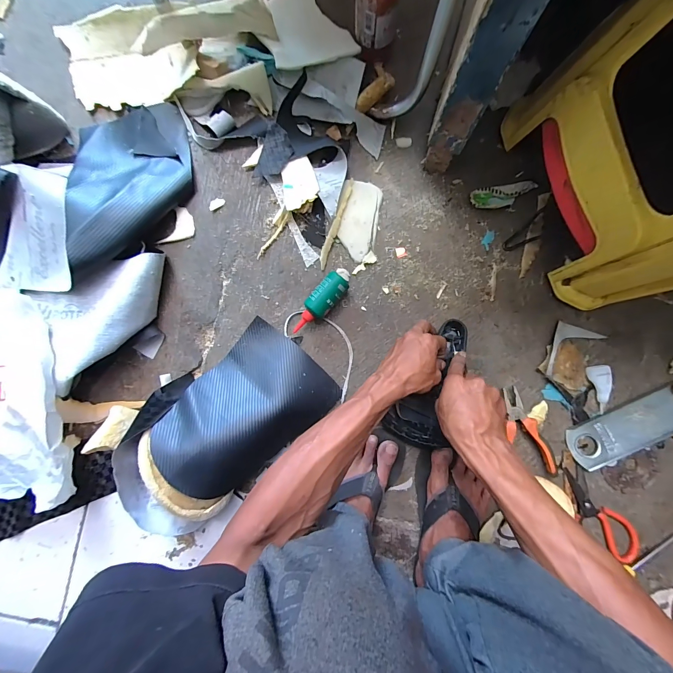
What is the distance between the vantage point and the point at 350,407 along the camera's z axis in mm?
401

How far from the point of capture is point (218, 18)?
47.1 centimetres

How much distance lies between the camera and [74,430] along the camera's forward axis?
548 millimetres

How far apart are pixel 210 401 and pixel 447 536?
423 mm

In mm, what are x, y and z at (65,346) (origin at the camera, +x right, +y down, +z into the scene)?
(-432, 17, 503)

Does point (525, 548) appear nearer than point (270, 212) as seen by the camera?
Yes

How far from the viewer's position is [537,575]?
0.295m

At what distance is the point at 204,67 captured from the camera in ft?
1.637

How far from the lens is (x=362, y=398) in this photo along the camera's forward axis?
1.330ft

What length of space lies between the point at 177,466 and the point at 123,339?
0.725 feet

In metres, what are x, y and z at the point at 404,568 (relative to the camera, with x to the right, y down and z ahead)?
(0.118, 0.402, 0.545)

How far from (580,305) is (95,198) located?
0.804 meters

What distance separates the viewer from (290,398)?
1.699 feet

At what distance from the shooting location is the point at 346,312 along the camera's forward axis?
553 millimetres

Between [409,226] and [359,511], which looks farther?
[409,226]

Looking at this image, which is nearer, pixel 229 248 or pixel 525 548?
pixel 525 548

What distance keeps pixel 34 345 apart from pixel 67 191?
0.806ft

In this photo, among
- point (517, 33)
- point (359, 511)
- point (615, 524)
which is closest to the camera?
point (517, 33)

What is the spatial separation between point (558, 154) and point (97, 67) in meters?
0.765

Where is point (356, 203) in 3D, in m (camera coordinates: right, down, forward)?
(0.035, -0.228, 0.542)

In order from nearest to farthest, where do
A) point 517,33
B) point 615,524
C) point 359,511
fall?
point 517,33, point 359,511, point 615,524

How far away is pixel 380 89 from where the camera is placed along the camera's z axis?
1.696ft

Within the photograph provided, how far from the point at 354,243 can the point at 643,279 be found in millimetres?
406
